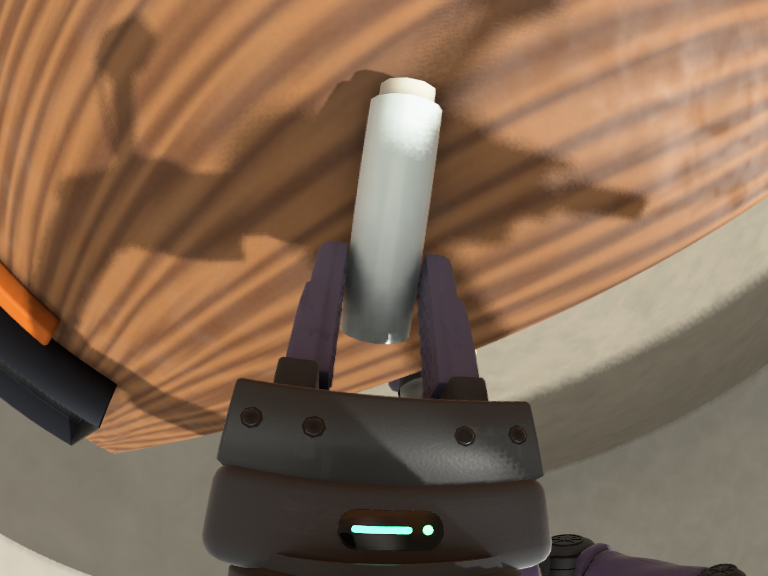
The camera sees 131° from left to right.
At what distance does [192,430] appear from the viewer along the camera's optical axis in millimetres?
430

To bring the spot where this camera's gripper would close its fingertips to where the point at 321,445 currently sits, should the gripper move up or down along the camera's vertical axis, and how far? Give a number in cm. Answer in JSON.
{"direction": "down", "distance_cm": 4.0}

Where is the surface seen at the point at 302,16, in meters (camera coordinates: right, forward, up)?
(-0.033, 0.102, 0.110)

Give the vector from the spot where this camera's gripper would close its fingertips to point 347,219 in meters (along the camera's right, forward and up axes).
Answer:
(-0.019, 0.044, 0.027)

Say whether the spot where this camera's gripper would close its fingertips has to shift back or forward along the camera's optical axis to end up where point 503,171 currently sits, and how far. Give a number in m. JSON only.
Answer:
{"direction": "forward", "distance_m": 0.021}

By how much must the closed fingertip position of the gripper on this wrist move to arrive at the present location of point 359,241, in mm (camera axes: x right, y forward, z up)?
(-9, -12, 7)

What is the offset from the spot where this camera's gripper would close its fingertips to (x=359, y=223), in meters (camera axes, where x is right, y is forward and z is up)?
(-0.009, -0.013, 0.014)

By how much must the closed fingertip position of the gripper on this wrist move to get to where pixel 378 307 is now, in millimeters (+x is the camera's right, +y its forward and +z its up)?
(-2, -12, -16)

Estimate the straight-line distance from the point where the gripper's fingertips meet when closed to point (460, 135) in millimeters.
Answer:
70

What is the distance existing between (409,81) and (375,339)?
0.312ft

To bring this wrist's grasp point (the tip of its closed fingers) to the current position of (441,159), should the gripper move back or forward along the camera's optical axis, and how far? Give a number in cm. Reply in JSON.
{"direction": "forward", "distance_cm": 1.9}

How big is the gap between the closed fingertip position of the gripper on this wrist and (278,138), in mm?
79

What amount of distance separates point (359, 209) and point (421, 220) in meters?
0.02

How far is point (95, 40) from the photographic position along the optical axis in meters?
0.09

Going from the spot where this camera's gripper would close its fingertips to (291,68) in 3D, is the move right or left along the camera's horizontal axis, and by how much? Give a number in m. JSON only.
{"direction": "left", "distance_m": 0.039}

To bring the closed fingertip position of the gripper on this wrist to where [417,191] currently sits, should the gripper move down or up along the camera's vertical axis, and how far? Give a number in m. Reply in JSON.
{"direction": "up", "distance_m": 0.024}

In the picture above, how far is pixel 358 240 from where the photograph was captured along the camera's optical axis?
118 mm

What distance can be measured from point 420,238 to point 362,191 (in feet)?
0.09

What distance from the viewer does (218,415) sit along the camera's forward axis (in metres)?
0.37

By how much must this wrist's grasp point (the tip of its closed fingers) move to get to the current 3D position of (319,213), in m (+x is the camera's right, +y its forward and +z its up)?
(-0.034, 0.041, 0.030)
